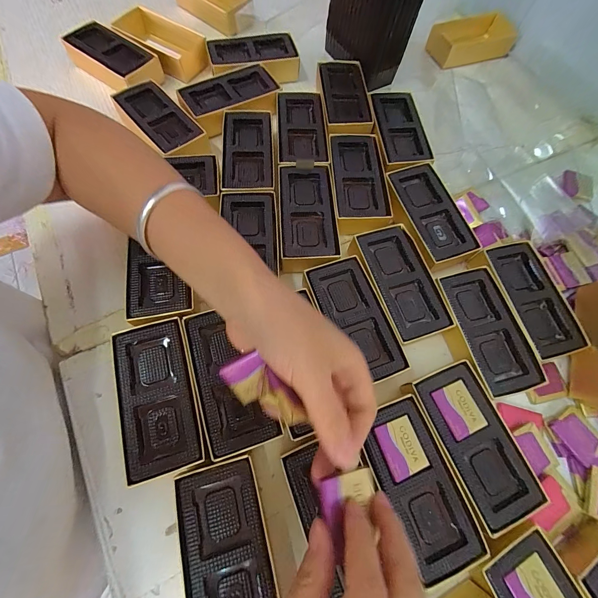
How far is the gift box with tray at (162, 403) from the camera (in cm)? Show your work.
Edge pixels: (144, 325), (166, 474)
Physical size ≈ 12.2 cm
Apparent size = √((166 − 144)² + (474 − 325)²) = 151 px
Focal length ≈ 300 px
Distance from the camera = focal length × physical size / apparent size = 300 × 12.2 / 151 = 24.2 cm
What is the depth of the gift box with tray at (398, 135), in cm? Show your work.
Edge pixels: (391, 92), (411, 165)
Physical size ≈ 9.1 cm
Apparent size = √((411 − 391)² + (165 − 92)²) = 76 px
Distance from the camera = focal length × physical size / apparent size = 300 × 9.1 / 76 = 35.9 cm
